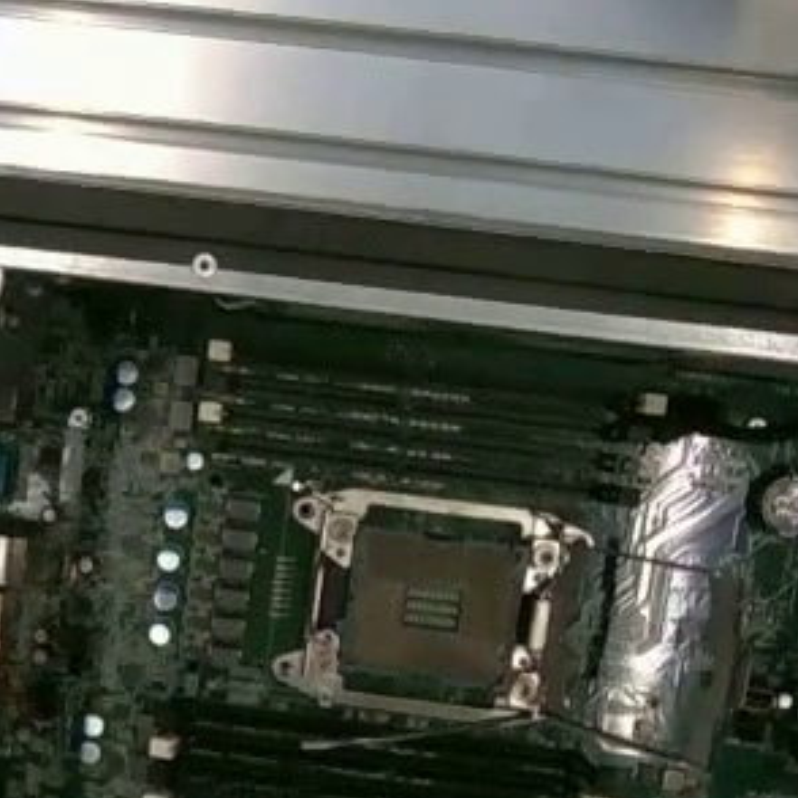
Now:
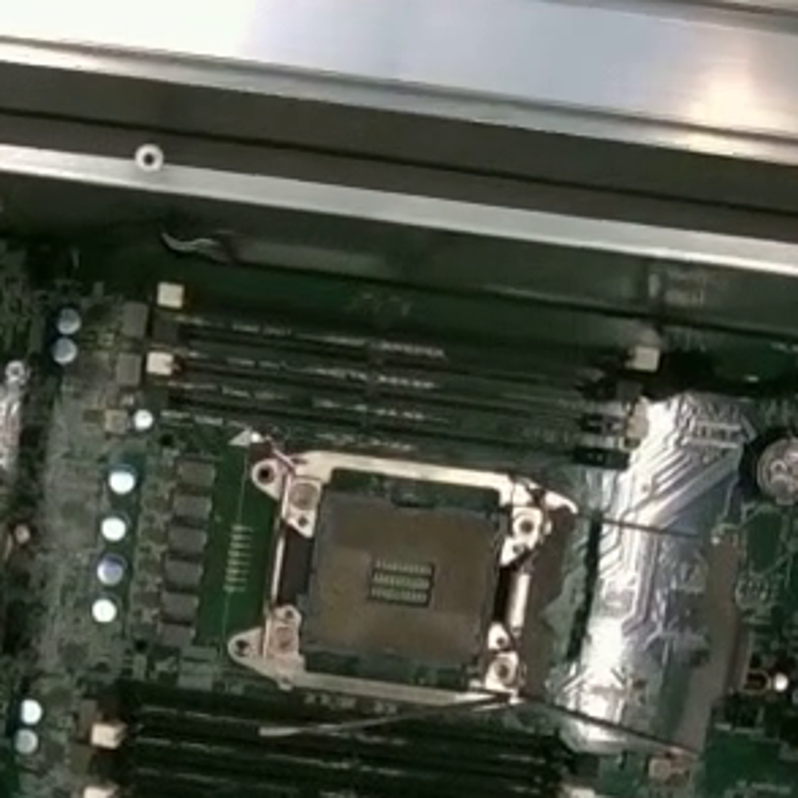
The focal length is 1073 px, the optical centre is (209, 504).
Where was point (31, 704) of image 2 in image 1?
[93, 719]
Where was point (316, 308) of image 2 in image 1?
[351, 358]
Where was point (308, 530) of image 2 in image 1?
[345, 561]
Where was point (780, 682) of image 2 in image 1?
[784, 701]
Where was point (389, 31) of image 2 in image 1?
[418, 101]
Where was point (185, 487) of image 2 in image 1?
[233, 522]
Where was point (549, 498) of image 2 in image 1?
[567, 531]
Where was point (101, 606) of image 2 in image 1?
[157, 630]
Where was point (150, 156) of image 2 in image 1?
[205, 263]
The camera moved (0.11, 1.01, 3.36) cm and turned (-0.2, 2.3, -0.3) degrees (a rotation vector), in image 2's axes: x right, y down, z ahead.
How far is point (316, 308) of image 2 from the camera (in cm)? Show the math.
Same point in image 1: (351, 358)
Lens distortion: small
Corrected for the turn = (351, 358) rotated by (0.2, -2.3, 0.3) degrees = (308, 355)
Parallax in y = 355 - 308 = 47 px
Pixels from centre = 355 - 504 = -149 px
Depth = (focal length × move down - pixels from centre × move ahead) / parallax = (1073 × 1.01 - (-149) × 3.36) / 47 = (1083.73 - (-500.64)) / 47 = 1584.37 / 47 = 33.7 cm
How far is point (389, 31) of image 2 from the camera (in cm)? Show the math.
Same point in image 1: (418, 101)
Lens distortion: small
Corrected for the turn = (418, 101) rotated by (0.2, -2.3, 0.3) degrees = (376, 101)
Parallax in y = 101 - 31 = 70 px
Pixels from centre = 101 - 504 = -403 px
Depth = (focal length × move down - pixels from centre × move ahead) / parallax = (1073 × 1.01 - (-403) × 3.36) / 70 = (1083.73 - (-1354.08)) / 70 = 2437.81 / 70 = 34.8 cm
